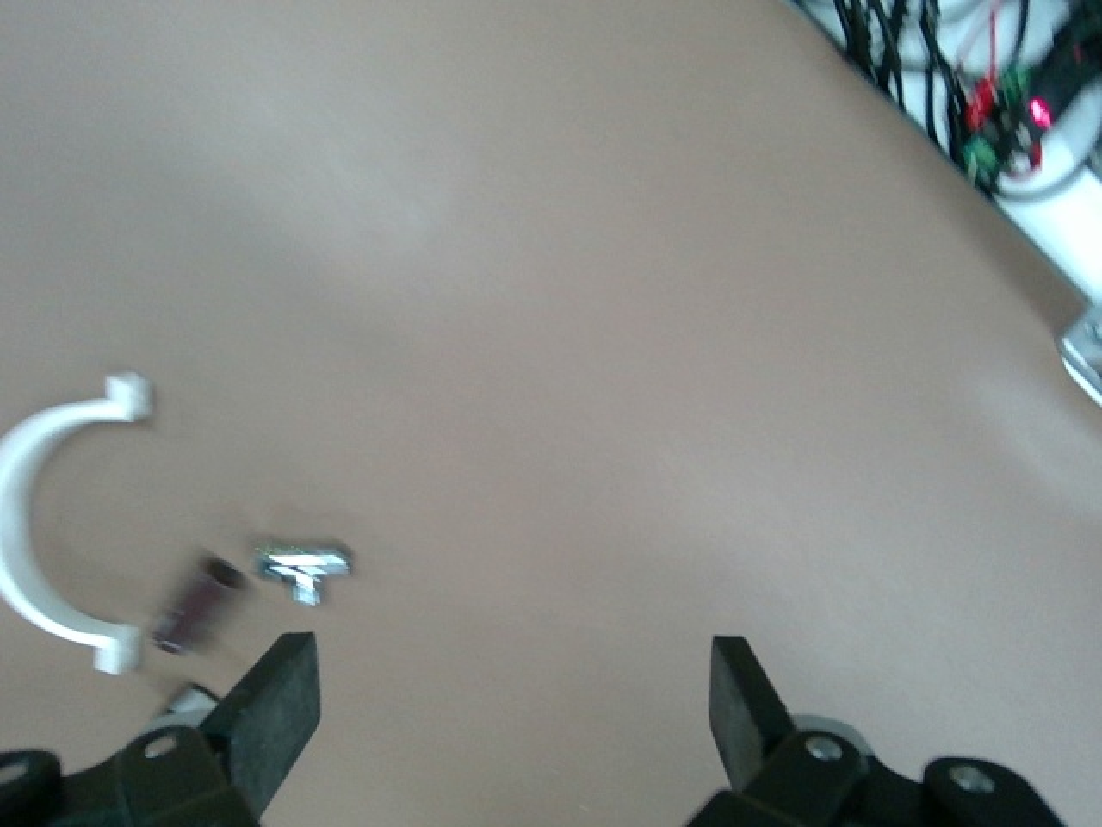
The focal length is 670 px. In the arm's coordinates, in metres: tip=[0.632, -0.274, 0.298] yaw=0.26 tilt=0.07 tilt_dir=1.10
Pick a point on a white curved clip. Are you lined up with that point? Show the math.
White curved clip: at (28, 443)
Going straight down, the gripper lands at: (521, 496)
Offset right in the image ≈ -0.326 m
Offset up in the image ≈ 0.043 m
Image right, in the arm's axes = (cos(yaw), sin(yaw)) = (cos(0.26), sin(0.26)) = (0.966, 0.257)
Image up, in the arm's axes = (-sin(yaw), cos(yaw)) = (-0.257, 0.966)
Move = offset right × image right + offset up × image up = -0.326 × (0.966, 0.257) + 0.043 × (-0.257, 0.966) = (-0.326, -0.042) m
New position = tip + move = (0.632, -0.274) + (-0.326, -0.042) = (0.306, -0.316) m
Length of the move = √((-0.326)² + (-0.042)²) = 0.329 m
Lined up (within 0.02 m)? 0.329 ≥ 0.02, so no
